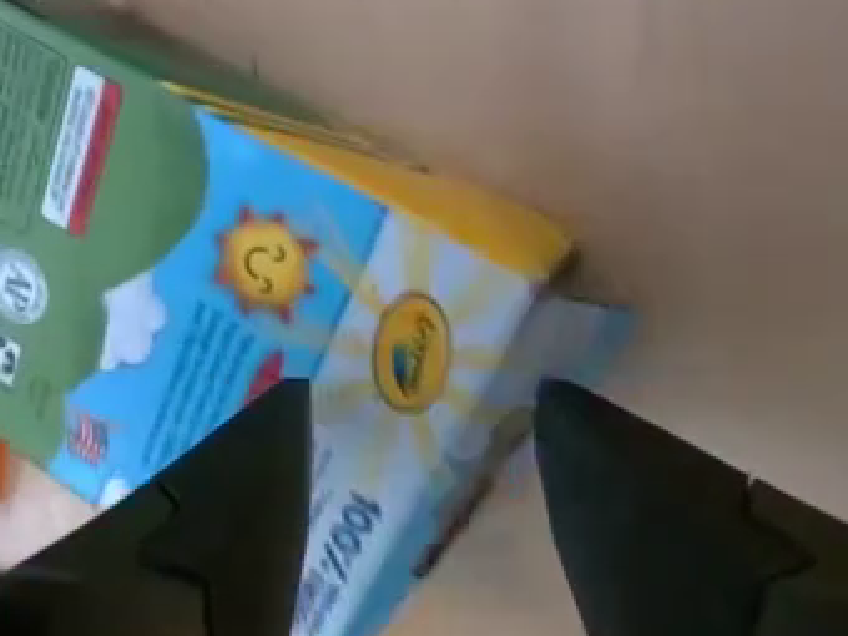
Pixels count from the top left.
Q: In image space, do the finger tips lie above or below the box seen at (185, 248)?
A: below
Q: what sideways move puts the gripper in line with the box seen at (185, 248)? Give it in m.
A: 0.034 left
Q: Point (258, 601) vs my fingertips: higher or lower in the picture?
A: lower
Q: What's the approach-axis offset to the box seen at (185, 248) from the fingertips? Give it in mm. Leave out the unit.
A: 10
